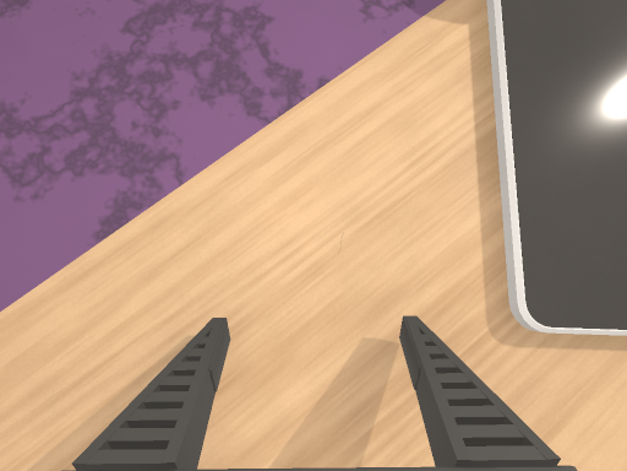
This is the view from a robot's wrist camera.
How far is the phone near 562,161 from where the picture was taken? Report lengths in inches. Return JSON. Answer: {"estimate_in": 5}
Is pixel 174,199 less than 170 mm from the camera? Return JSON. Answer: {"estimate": true}
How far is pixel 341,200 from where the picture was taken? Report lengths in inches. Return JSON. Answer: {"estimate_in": 5}
